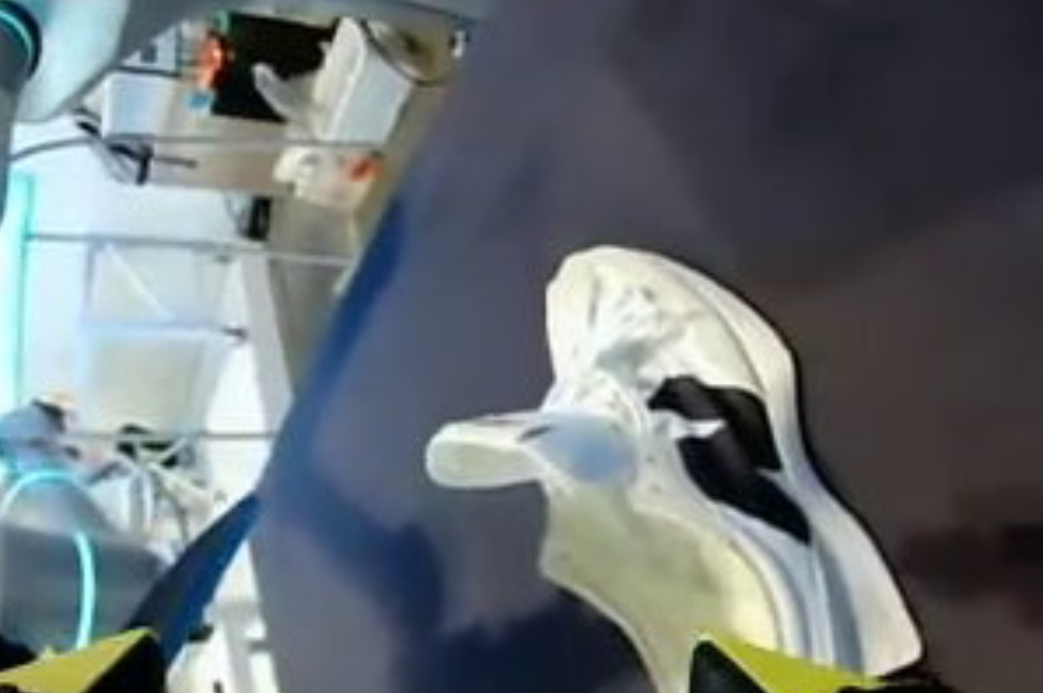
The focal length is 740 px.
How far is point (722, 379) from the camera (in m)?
0.322
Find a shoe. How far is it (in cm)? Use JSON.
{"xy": [698, 523], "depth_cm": 26.5}
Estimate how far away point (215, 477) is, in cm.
402.4
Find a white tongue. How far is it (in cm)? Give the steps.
Location: (495, 453)
Edges: (424, 453), (631, 445)
Size in the image = √((631 − 424)² + (453 − 445)²) = 207 px
Physical size ≈ 8.4 cm
Depth = focal length × physical size ÷ size in the image = 740 × 8.4 ÷ 207 = 30.0 cm
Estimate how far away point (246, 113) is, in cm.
265.4
